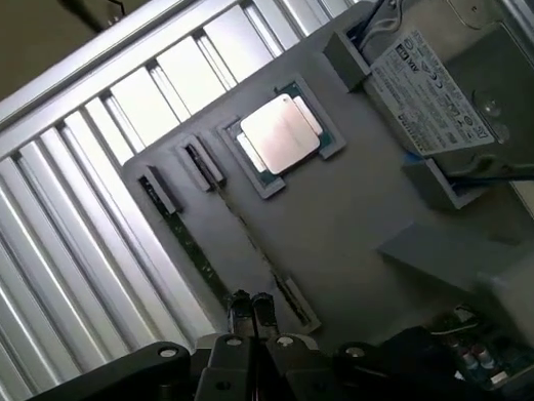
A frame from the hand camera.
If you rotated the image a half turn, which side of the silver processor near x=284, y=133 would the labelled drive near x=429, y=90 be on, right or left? left
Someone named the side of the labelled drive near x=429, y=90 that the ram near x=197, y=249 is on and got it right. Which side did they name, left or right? left
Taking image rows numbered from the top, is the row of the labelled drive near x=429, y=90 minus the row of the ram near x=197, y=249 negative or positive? negative
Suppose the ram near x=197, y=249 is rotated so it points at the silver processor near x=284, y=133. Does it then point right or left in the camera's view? right
